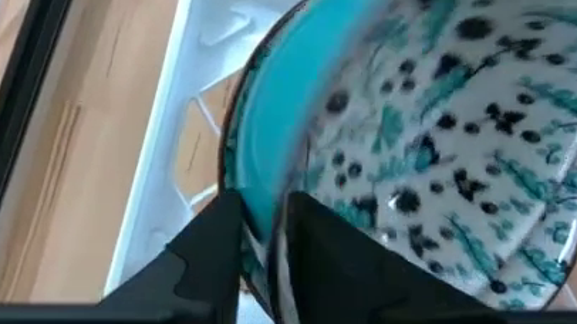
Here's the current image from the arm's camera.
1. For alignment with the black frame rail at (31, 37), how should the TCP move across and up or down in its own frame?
left by 141 mm; up by 12 mm
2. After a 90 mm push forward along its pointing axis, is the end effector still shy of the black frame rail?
yes
